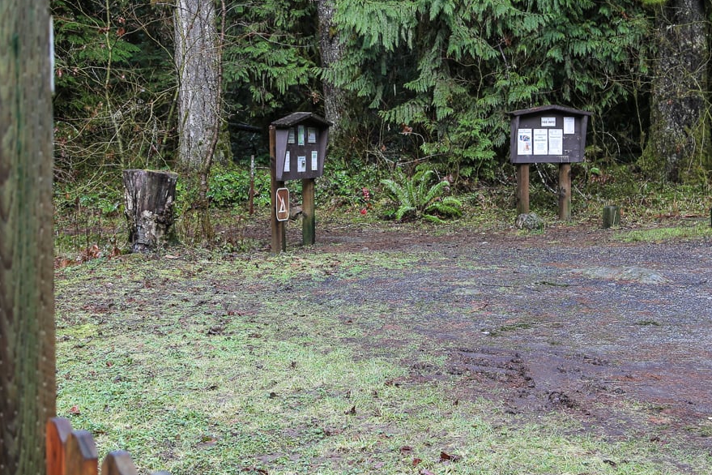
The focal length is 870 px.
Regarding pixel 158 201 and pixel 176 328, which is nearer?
pixel 176 328

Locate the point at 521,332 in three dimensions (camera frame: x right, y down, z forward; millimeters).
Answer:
(1244, 715, 6534)

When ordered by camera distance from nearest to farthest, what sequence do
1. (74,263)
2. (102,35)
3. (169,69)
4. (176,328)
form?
(176,328)
(74,263)
(102,35)
(169,69)

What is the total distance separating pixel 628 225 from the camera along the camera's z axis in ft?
42.0

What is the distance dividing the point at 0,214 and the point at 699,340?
5.43 metres

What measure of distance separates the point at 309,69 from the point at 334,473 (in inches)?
574

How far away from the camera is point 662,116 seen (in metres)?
15.9

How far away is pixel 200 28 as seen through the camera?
46.9 ft

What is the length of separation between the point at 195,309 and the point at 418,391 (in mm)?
2933

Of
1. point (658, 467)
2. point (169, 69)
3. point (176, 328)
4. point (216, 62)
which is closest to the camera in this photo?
point (658, 467)

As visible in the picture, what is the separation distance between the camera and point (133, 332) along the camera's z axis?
6666 millimetres

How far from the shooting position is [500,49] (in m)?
16.1

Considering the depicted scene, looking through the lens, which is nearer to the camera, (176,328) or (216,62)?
(176,328)

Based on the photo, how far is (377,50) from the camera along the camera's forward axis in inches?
642

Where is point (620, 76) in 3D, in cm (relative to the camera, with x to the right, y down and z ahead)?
(500, -303, 1614)

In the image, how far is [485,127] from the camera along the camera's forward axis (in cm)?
1606

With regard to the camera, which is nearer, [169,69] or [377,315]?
[377,315]

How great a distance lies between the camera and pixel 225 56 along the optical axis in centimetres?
1802

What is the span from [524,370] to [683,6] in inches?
486

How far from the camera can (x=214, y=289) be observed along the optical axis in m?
8.35

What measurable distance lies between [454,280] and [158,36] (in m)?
13.0

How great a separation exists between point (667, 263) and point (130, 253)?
616 cm

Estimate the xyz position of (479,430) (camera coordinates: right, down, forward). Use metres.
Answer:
(0.63, 0.98, 4.44)
